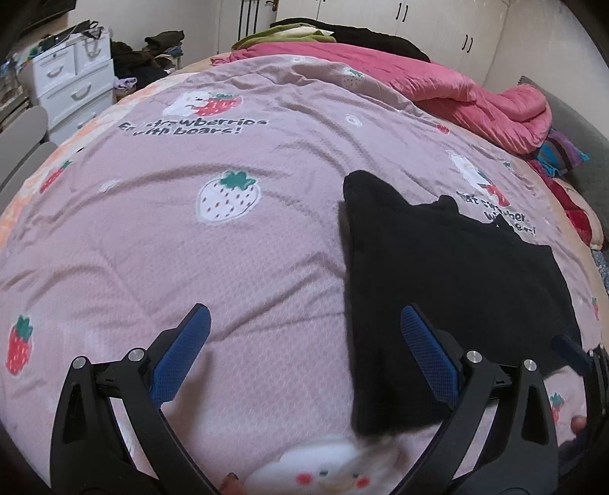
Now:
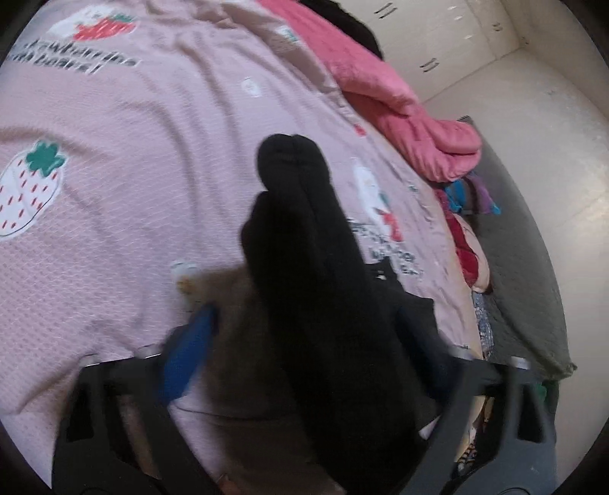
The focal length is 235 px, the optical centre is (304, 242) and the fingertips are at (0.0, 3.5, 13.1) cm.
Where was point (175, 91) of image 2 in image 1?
[308, 133]
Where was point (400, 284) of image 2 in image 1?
[518, 235]
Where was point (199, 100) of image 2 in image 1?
[327, 135]
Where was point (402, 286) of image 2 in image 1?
[520, 237]
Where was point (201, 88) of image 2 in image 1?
[323, 128]
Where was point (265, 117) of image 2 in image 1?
[373, 137]
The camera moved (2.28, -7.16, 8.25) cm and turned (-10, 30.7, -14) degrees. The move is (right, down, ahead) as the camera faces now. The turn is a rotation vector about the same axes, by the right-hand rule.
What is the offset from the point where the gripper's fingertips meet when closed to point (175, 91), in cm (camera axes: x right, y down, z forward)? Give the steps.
Match in image 1: (308, 133)
Lens distortion: too large to triangulate
Depth: about 16.7 cm
Right of the camera: about -12.4 cm
Down from the camera: about -14.6 cm
Offset = (right, down, depth) - fingertips = (-12.4, -14.6, 16.7) - (0.0, 3.5, 13.1) = (-12.4, -18.1, 3.6) cm
Would closing now pinch that exact spot? no
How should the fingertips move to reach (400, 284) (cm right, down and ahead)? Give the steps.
Match in image 1: (518, 235)
Lens distortion: too large to triangulate
Depth: about 32.7 cm
Right of the camera: about 14.5 cm
Down from the camera: about 6.3 cm
Offset = (right, down, depth) - fingertips = (14.5, 6.3, 32.7) - (0.0, 3.5, 13.1) = (14.5, 2.8, 19.6) cm
Would closing now pinch that exact spot? no
